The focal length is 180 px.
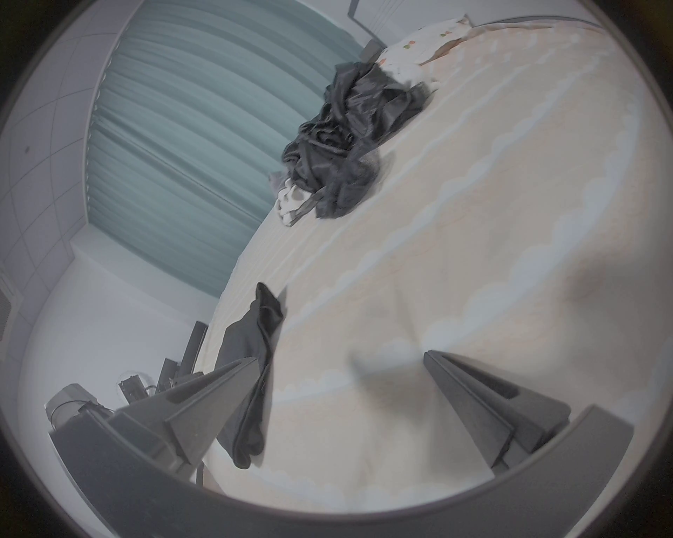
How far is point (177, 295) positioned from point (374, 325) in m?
2.936

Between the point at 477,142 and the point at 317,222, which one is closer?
the point at 477,142

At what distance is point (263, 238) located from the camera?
75.7cm

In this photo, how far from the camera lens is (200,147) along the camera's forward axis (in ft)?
3.612

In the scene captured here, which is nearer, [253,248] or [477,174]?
[477,174]

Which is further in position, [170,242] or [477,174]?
[170,242]

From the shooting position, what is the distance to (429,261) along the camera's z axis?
10.1 cm

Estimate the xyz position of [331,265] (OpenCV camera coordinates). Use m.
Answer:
(-0.004, -0.004, 0.188)

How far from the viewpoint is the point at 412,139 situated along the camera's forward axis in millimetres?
180

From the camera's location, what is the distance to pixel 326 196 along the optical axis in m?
0.218

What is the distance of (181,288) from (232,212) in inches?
61.28

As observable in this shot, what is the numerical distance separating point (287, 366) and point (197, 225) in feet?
6.678

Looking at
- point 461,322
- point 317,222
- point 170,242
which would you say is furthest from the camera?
point 170,242

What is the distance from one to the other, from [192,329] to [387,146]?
2.958 metres

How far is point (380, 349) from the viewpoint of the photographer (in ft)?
0.325

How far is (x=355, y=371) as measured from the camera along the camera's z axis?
10.4cm

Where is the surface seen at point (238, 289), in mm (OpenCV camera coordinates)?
(-376, 79, 655)

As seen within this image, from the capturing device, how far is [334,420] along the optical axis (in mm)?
95

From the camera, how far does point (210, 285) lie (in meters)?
2.164

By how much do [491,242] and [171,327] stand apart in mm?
3059

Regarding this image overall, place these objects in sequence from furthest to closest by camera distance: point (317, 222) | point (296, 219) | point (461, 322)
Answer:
point (296, 219)
point (317, 222)
point (461, 322)

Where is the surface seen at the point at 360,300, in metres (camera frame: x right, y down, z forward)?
(0.019, 0.023, 0.131)

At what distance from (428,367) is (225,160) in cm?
178.2
